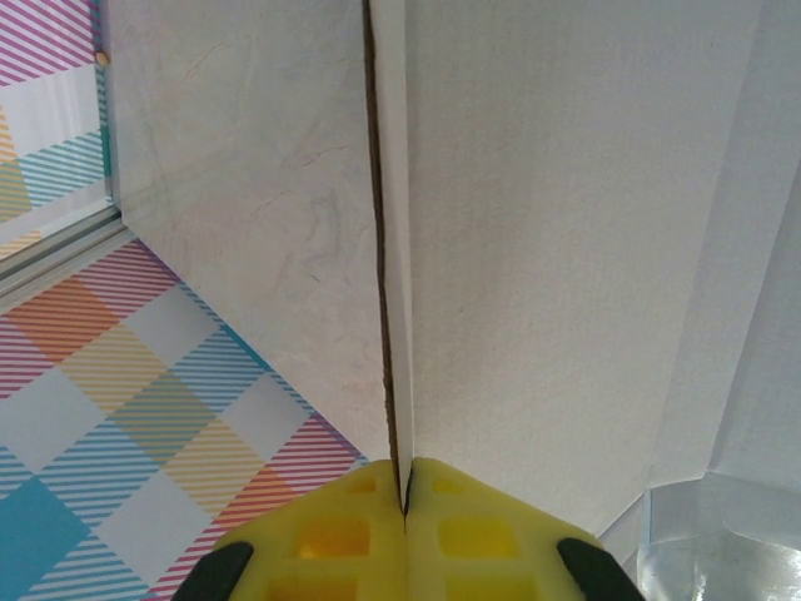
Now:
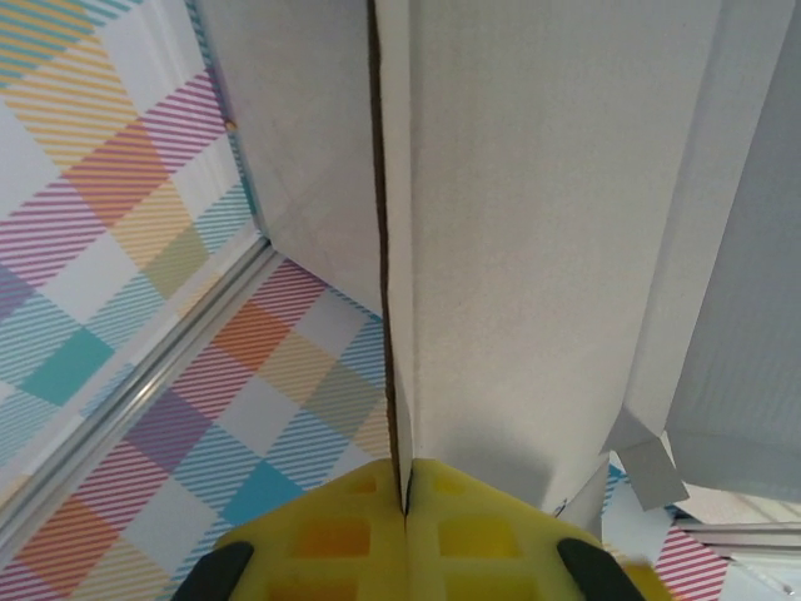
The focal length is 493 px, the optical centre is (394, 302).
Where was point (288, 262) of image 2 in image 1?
[137, 243]
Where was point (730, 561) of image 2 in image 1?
out of view
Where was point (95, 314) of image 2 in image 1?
out of view
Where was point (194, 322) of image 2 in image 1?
out of view
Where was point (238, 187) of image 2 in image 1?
[94, 136]
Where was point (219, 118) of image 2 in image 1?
[89, 42]
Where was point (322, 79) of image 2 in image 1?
[233, 28]
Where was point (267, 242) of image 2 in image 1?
[116, 213]
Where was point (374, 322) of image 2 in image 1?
[225, 334]
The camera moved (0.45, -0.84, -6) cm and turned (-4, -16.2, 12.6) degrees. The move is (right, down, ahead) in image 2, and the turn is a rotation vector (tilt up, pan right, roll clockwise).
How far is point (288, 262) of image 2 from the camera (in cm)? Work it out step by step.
Match in image 1: (137, 243)
Lens distortion: small
Corrected for the turn = (137, 243) rotated by (4, 16.2, -12.6) degrees = (284, 253)
Disparity in y = 253 - 262 = -9 px, too small to triangulate
Estimated depth ≈ 81.5 cm
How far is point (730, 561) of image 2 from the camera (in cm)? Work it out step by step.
Match in image 1: out of view, so can't triangulate
Estimated depth ≈ 66.7 cm
